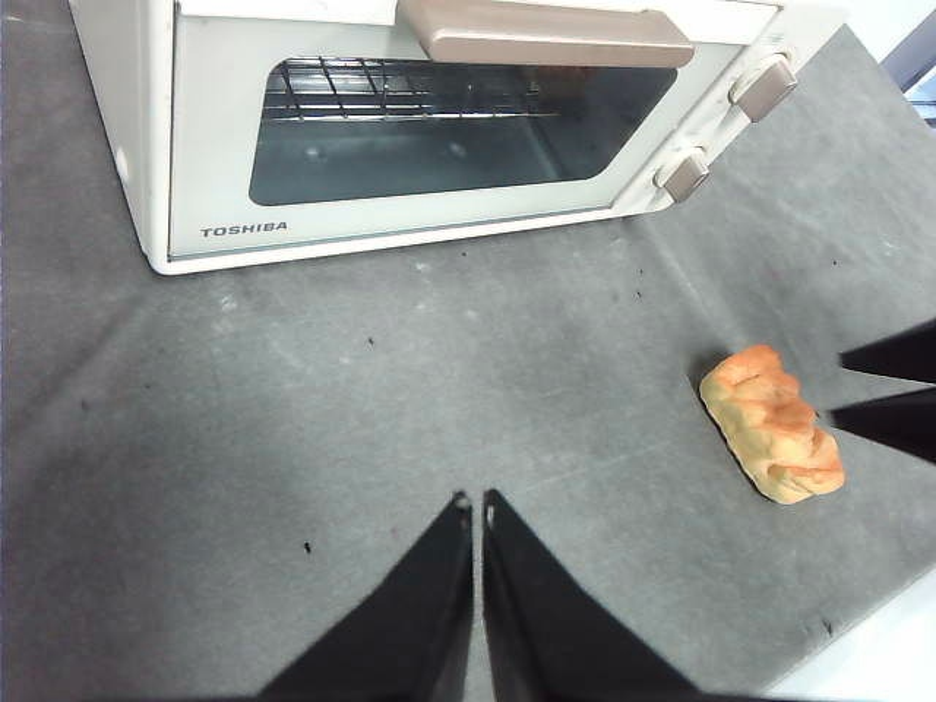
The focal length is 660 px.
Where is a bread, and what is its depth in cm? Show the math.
Location: (772, 421)
Edge pixels: (726, 359), (815, 495)
Apparent size = sqrt((815 - 726)**2 + (495 - 359)**2) = 163 px
True size ~ 10.2 cm
Distance = focal length * true size / apparent size = 660 * 10.2 / 163 = 41.3 cm
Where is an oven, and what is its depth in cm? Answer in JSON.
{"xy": [439, 133], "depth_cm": 45.9}
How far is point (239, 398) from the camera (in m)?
0.34
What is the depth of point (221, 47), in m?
0.23
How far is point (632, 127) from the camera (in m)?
0.41
